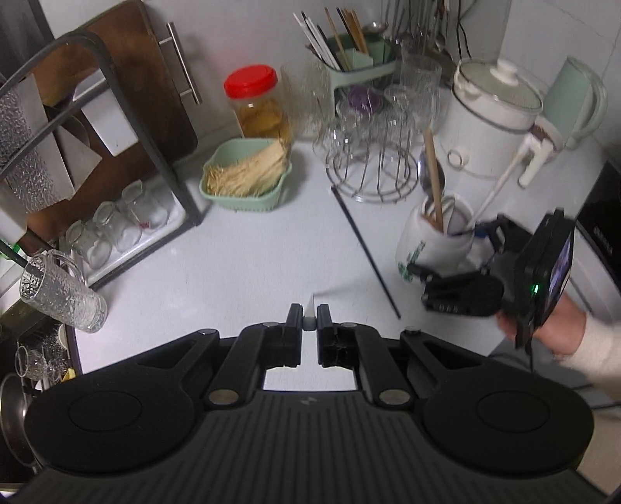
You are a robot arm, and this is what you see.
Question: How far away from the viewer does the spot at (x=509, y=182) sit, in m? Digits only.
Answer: 0.480

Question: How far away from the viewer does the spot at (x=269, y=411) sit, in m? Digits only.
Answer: 0.055

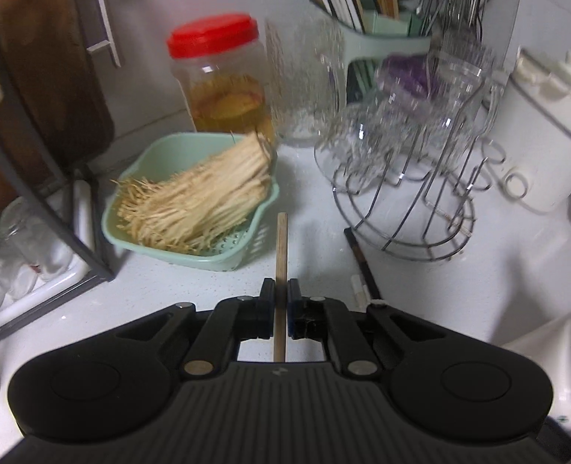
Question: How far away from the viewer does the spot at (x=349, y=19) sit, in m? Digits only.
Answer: 0.226

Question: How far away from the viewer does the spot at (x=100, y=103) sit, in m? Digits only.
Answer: 0.196

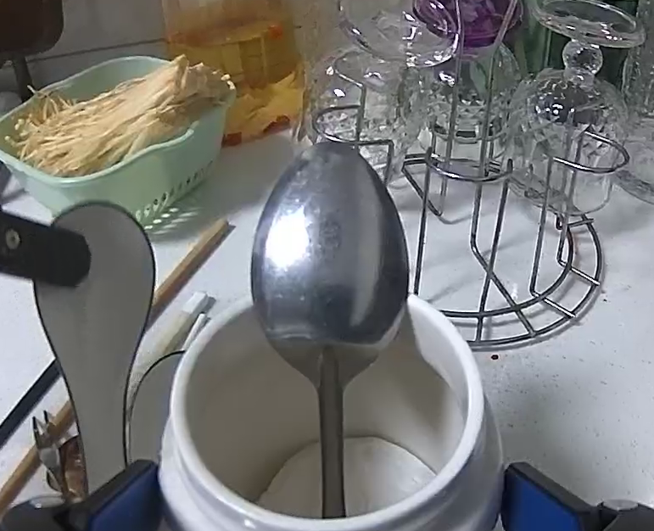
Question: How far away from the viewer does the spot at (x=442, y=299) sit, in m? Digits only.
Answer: 0.320

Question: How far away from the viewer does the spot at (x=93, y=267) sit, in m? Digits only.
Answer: 0.191

